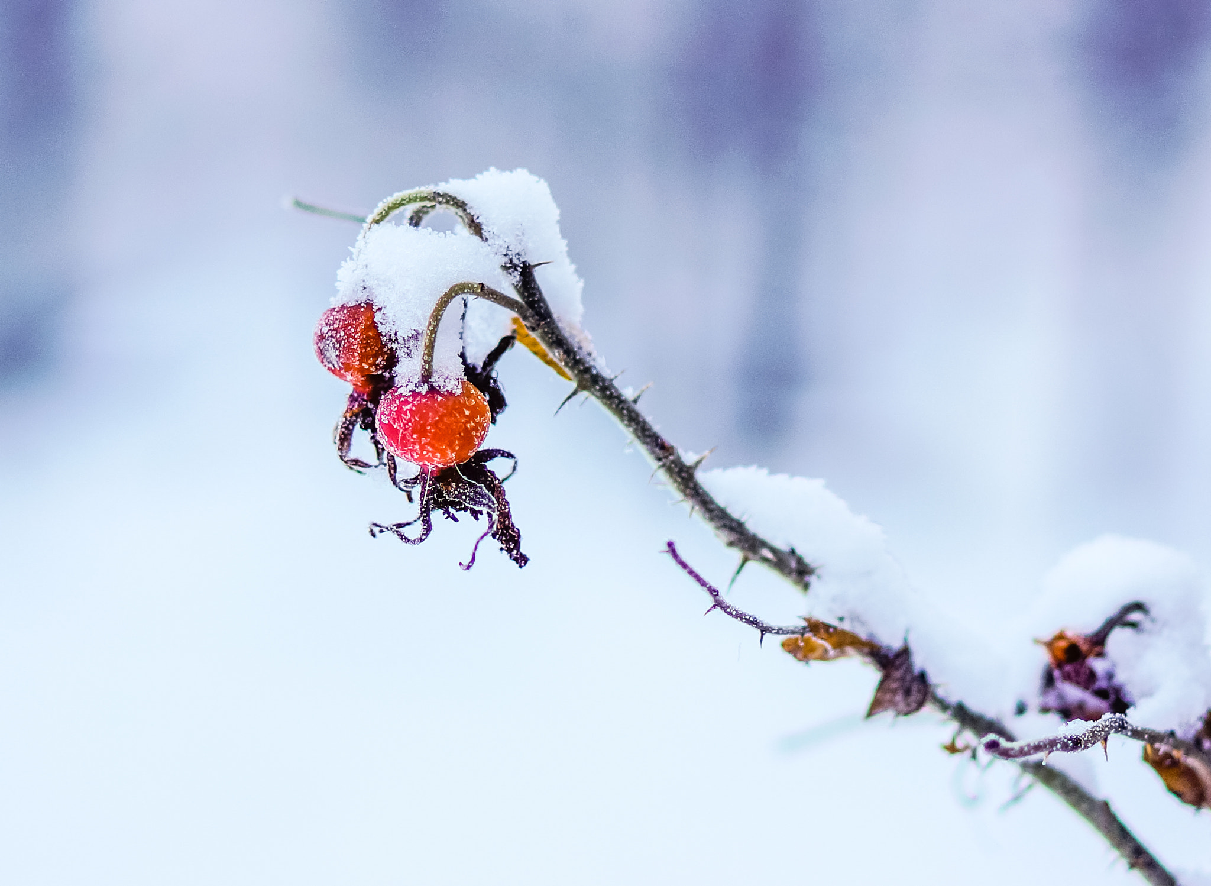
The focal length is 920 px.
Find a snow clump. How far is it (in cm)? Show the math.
Pixel: (462, 258)
Edges: (333, 302), (559, 227)
Apparent size = √((559 − 333)² + (302 − 227)²) = 238 px
True size ≈ 3.0 cm
Depth = focal length × true size ÷ apparent size = 920 × 3.0 ÷ 238 = 11.6 cm
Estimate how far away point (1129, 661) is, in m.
0.16
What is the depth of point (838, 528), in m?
0.14
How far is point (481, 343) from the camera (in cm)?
12.8
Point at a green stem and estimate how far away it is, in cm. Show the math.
Pixel: (426, 209)
Edges: (378, 205), (473, 213)
Apparent size = √((473 − 378)² + (213 − 205)²) = 95 px
True size ≈ 1.2 cm
Depth = focal length × true size ÷ apparent size = 920 × 1.2 ÷ 95 = 11.6 cm
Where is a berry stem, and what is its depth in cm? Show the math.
Pixel: (446, 304)
Edges: (420, 352), (495, 290)
Apparent size = √((495 − 420)² + (352 − 290)²) = 97 px
True size ≈ 1.2 cm
Depth = focal length × true size ÷ apparent size = 920 × 1.2 ÷ 97 = 11.4 cm
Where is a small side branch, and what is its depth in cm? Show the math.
Pixel: (729, 606)
Edges: (665, 552), (803, 635)
Apparent size = √((803 − 665)² + (635 − 552)²) = 161 px
True size ≈ 1.9 cm
Depth = focal length × true size ÷ apparent size = 920 × 1.9 ÷ 161 = 10.9 cm
